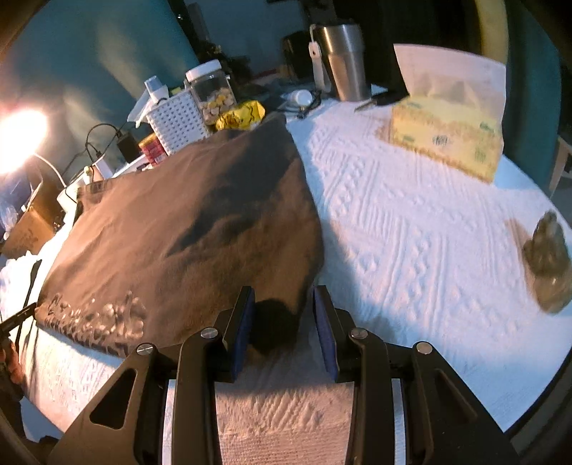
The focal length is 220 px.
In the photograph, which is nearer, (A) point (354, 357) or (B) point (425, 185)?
(A) point (354, 357)

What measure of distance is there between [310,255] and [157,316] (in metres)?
0.12

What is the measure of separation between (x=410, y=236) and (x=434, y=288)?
0.04 meters

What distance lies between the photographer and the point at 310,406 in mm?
88

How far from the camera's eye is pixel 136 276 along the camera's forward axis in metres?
0.17

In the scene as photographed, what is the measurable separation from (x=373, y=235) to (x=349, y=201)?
0.04m

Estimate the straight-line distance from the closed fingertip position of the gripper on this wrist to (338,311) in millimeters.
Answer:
42

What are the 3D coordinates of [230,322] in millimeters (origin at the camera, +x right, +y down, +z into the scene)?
(-23, 37, 86)

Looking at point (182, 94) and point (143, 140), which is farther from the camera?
point (143, 140)

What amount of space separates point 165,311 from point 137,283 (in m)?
0.05

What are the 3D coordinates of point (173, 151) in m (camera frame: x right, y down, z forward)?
(-0.211, -0.158, 0.366)

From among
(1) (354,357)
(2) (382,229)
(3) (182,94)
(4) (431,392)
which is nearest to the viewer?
(4) (431,392)

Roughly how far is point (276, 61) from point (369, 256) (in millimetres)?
630

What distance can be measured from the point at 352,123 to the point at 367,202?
16.9 centimetres

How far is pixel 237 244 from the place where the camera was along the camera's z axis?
0.534 ft

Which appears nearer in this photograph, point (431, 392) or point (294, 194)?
point (431, 392)

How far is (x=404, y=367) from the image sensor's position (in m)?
0.06

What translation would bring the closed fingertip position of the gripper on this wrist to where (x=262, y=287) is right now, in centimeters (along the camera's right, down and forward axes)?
(-1.5, -0.3, 0.8)

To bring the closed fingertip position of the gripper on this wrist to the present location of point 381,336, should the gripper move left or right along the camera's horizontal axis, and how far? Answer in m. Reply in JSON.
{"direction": "right", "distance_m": 0.052}

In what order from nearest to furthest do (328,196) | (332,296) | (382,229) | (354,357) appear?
1. (354,357)
2. (332,296)
3. (382,229)
4. (328,196)

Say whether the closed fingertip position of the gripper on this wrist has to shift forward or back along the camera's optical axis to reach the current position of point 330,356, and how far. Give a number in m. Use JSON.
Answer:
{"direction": "back", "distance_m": 0.056}

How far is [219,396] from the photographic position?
10.2 cm

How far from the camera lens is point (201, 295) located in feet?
0.46

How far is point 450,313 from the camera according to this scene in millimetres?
95

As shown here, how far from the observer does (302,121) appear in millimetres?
315

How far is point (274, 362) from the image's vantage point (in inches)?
4.32

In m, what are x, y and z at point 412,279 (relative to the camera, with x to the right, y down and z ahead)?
(0.079, 0.028, 0.117)
